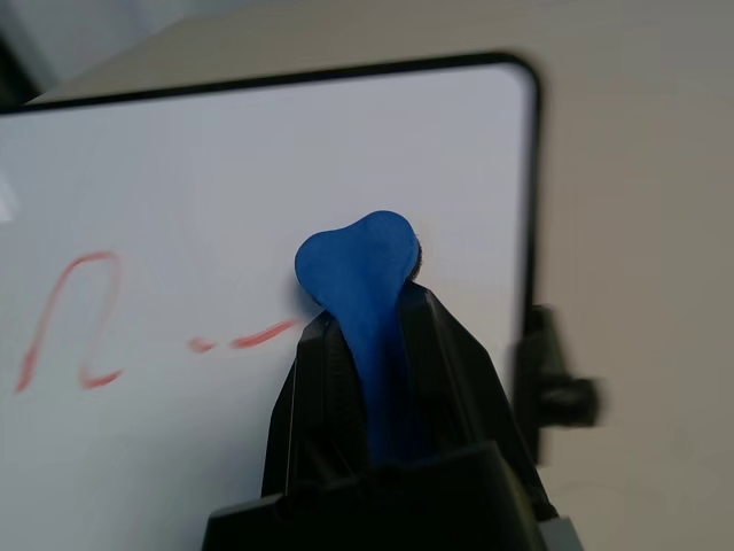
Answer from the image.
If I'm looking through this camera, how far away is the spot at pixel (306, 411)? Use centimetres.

8.9 cm

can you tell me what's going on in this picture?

a black gripper is holding a blue bone-shaped piece against a whiteboard with a few red marks on it.

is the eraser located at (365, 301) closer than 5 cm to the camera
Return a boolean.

False

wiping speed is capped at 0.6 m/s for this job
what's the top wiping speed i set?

0.6 m/s

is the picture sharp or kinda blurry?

pretty blurry and a bit dim

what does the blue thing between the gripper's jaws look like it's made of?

foam or felt, by the look

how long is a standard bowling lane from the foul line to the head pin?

it's 60 feet, or about 18.3 meters.

